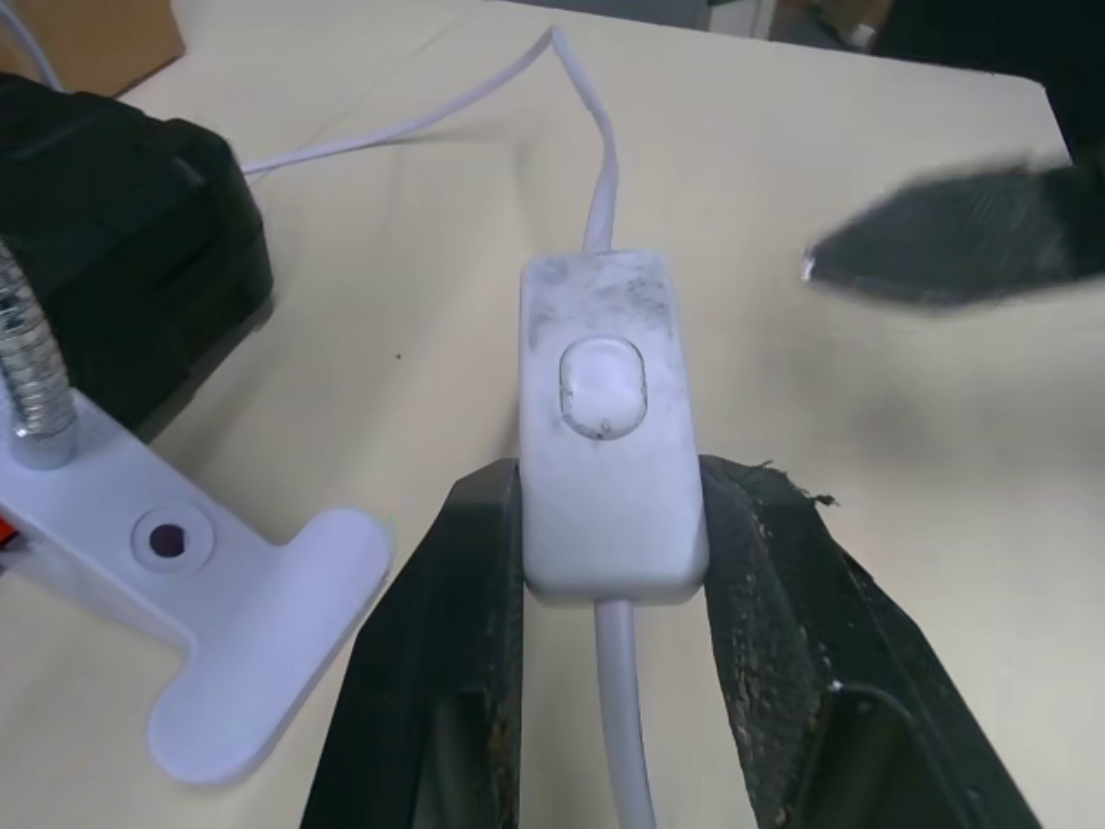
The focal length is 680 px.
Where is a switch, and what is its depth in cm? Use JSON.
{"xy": [612, 430], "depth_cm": 9.1}
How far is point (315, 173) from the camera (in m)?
0.330
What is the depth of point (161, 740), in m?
0.144
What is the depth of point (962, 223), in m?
0.136
